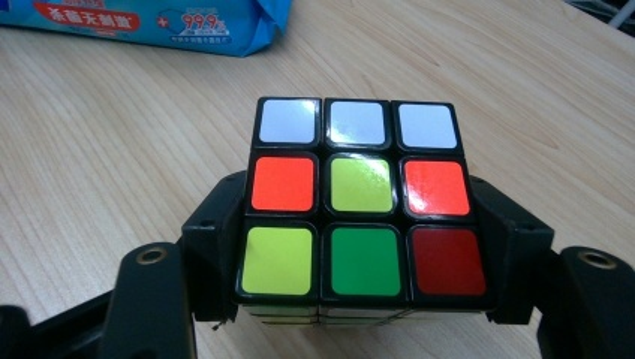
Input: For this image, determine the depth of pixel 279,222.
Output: ~6.8 cm.
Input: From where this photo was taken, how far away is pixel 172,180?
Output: ~17.1 cm.
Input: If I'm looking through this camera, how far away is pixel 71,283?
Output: ~13.9 cm.
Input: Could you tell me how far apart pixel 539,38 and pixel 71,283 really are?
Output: ~37.1 cm.
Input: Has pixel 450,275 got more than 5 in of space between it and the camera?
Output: Nope.
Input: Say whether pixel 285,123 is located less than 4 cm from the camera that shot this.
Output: Nope.
